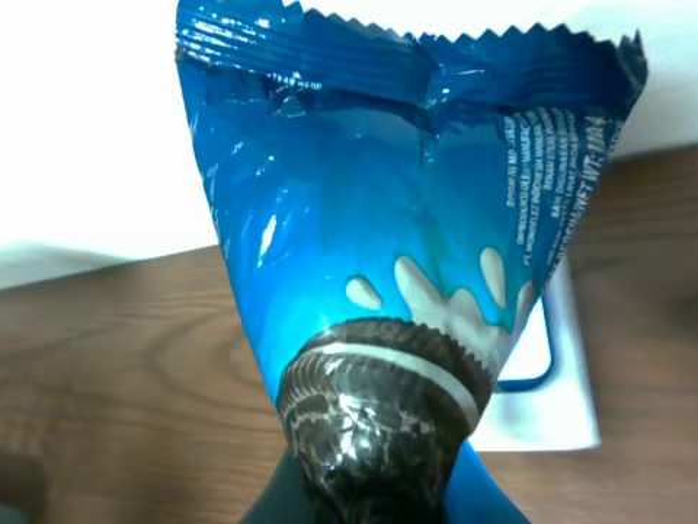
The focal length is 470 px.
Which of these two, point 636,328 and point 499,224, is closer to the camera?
point 499,224

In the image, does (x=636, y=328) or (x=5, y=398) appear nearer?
(x=636, y=328)

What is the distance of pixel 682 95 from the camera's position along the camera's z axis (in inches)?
9.04

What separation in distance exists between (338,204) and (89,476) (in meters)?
0.445

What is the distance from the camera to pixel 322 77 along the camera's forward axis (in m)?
0.073

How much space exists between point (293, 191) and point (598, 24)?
190 mm

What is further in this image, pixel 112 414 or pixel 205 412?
pixel 112 414

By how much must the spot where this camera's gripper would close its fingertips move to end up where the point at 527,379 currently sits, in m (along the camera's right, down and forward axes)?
(0.093, 0.029, 0.156)

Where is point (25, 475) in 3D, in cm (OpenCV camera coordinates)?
(-30.1, 19.8, 44.7)

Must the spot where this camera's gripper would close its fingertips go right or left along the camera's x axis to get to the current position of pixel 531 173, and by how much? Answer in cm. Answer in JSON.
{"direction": "right", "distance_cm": 2.4}

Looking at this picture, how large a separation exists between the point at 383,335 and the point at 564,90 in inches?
1.87

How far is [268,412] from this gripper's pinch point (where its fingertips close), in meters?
0.268

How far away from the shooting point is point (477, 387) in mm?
65

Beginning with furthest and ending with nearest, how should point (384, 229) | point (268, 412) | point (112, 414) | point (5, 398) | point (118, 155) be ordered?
point (5, 398), point (112, 414), point (268, 412), point (118, 155), point (384, 229)

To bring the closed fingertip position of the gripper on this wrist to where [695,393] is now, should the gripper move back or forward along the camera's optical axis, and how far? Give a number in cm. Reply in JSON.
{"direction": "forward", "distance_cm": 13.4}

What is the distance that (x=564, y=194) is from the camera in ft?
0.231

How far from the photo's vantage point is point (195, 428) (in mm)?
370

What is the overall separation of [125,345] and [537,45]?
459 mm

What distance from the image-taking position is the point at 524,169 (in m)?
0.069

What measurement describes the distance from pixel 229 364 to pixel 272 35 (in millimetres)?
338

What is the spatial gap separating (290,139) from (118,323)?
45.6 centimetres

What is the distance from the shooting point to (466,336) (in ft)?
0.210

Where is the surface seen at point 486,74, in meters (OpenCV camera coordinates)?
(0.021, -0.029, 0.072)

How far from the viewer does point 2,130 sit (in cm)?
30.1

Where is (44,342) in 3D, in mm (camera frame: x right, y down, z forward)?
(-326, 87, 515)

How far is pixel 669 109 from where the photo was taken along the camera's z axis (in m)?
0.242

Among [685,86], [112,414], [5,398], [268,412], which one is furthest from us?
[5,398]
